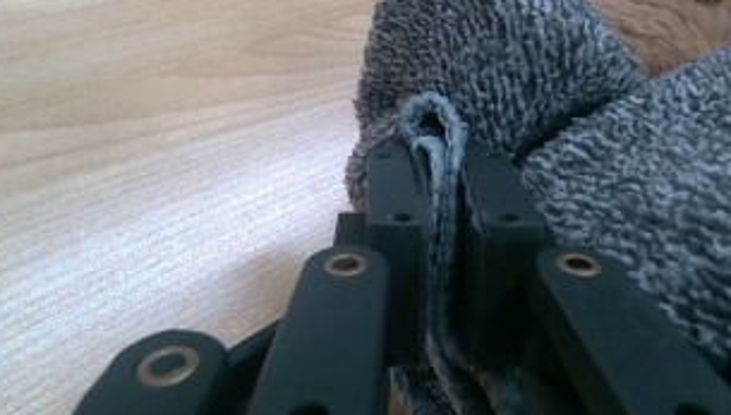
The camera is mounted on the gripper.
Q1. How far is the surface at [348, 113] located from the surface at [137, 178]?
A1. 0.082 m

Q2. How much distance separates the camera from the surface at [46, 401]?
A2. 0.139 m

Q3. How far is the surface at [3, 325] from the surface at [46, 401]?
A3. 0.023 m

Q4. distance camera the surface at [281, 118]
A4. 0.198 m

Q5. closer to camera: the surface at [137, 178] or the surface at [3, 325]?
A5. The surface at [3, 325]

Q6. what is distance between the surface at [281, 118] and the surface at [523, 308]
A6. 0.138 m

